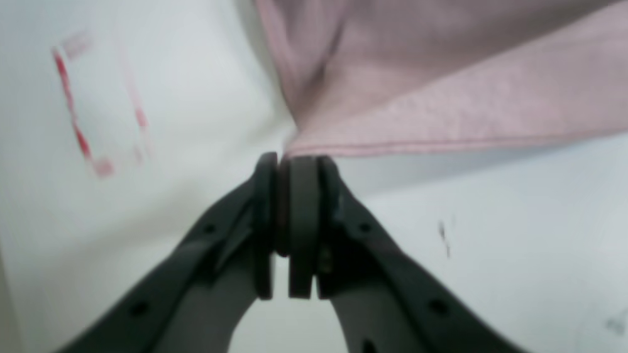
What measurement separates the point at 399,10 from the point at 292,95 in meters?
0.112

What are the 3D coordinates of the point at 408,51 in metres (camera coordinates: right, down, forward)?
(0.076, -0.102, 0.290)

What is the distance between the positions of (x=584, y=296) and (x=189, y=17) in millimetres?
413

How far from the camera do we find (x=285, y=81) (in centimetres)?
30.8

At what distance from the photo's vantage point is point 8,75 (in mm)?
405

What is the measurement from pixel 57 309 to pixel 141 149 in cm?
19.5

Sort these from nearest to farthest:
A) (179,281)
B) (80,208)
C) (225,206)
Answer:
(179,281) < (225,206) < (80,208)

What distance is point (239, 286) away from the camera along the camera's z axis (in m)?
0.087

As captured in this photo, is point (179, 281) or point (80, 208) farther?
point (80, 208)

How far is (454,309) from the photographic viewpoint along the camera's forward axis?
2.44 inches

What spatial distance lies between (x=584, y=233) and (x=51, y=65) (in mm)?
542

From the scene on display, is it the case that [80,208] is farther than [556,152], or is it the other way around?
[80,208]

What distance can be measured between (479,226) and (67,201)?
1.321 feet

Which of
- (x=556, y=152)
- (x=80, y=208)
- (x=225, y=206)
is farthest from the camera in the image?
(x=80, y=208)

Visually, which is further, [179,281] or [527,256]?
[527,256]

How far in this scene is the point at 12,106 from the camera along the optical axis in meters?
0.399

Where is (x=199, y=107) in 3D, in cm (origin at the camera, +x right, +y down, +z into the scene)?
(-11.3, -6.7, 33.3)

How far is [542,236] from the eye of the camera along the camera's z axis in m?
0.251

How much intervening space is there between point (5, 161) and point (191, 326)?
0.481 meters

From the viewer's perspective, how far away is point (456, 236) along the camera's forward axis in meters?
0.267

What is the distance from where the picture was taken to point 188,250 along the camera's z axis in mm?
74

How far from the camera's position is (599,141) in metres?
0.239

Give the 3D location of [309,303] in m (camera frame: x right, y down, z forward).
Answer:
(-0.004, 0.112, 0.296)
